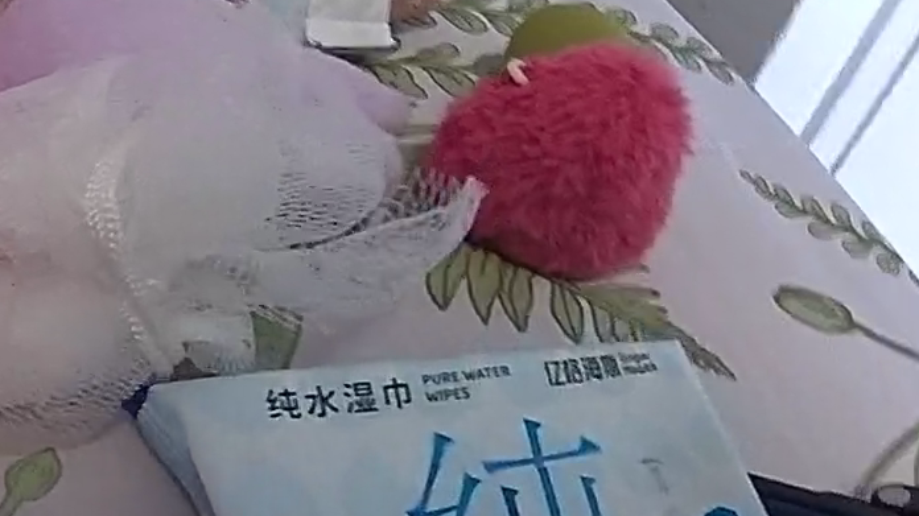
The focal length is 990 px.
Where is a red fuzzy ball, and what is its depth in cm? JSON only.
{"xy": [576, 156], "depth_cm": 21.6}
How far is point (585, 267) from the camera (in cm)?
23.7
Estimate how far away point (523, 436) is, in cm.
17.7
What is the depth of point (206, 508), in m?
0.161
